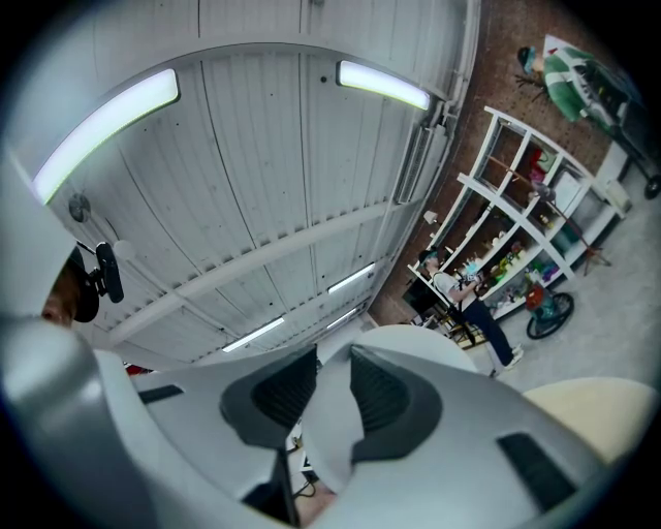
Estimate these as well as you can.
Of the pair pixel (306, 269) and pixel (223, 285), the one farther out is pixel (306, 269).
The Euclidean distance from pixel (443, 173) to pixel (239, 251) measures 11.1 feet.
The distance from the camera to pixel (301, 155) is 4.2 feet.
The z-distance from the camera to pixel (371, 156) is 5.6 feet.
